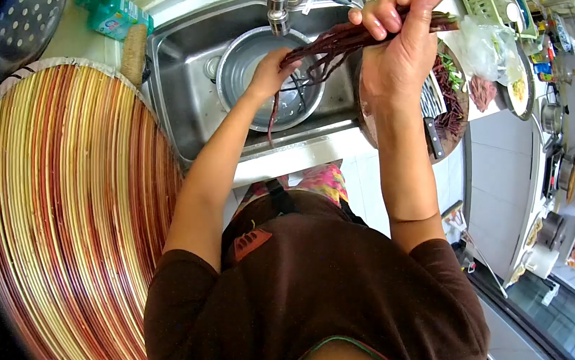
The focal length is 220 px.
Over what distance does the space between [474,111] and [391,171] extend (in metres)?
0.594

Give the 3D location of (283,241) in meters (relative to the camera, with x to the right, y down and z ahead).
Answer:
(-0.006, 0.090, 0.317)

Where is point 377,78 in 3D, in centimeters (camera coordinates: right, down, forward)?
(8.8, -9.8, 18.7)

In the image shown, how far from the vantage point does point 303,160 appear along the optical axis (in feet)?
1.749

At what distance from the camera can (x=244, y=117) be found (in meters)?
0.392

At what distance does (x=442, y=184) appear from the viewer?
1.491 m

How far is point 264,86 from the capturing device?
396 millimetres

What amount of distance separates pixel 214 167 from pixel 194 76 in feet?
1.554

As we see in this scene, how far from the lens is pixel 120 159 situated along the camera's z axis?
0.307 m

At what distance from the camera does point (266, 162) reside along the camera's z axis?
53.5 centimetres

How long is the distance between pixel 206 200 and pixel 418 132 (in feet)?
0.995

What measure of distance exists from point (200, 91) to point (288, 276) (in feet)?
2.107

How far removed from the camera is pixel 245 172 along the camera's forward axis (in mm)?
533

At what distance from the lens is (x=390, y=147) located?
9.49 inches

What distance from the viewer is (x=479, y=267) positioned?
1.241 m

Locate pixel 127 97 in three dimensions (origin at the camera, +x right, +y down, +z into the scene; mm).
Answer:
(-303, -139, 309)
